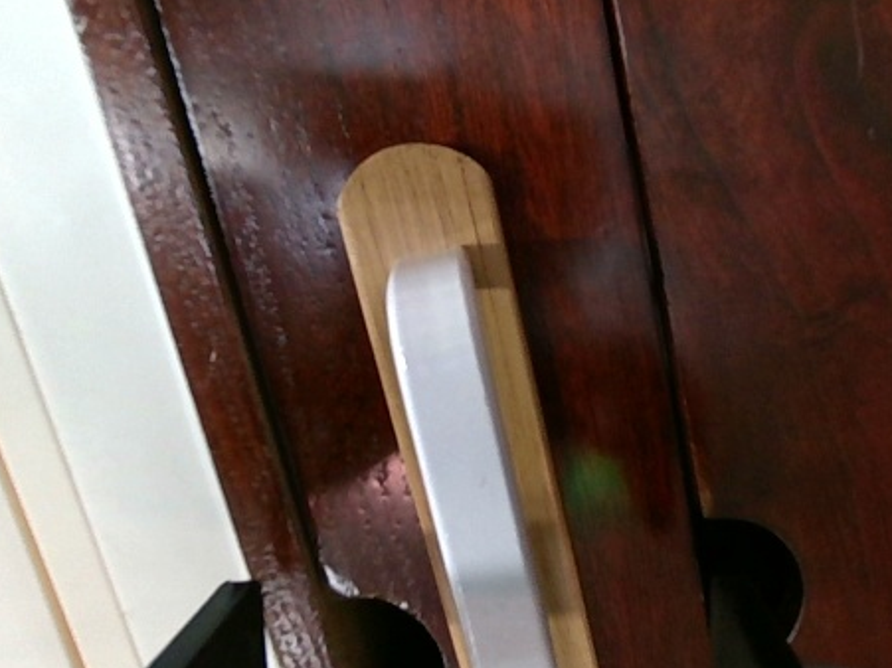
- In the robot's wrist image, does the tool tip move up or down to aim at the white loop handle at (475,514)?
- up
- Checking: how far is the white loop handle at (475,514) from my camera right now, in cm?
- approx. 12.8 cm
